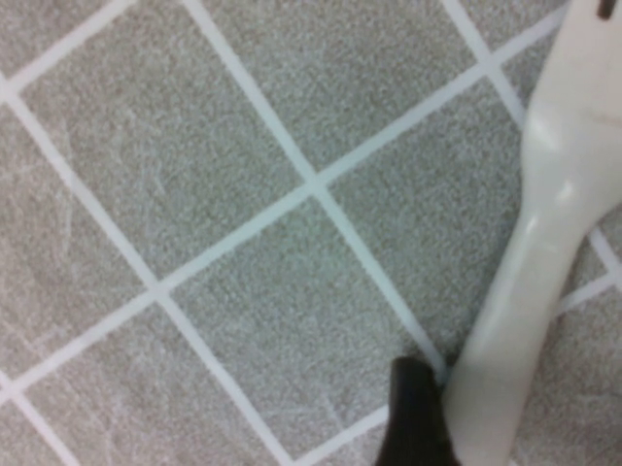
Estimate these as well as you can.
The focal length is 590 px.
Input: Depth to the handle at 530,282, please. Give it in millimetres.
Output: ~112 millimetres
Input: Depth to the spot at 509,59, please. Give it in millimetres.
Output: ~109 millimetres
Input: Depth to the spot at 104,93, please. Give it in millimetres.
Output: ~113 millimetres
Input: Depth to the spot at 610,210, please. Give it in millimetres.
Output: ~113 millimetres
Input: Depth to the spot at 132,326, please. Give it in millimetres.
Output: ~122 millimetres
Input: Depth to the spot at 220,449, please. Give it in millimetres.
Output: ~126 millimetres
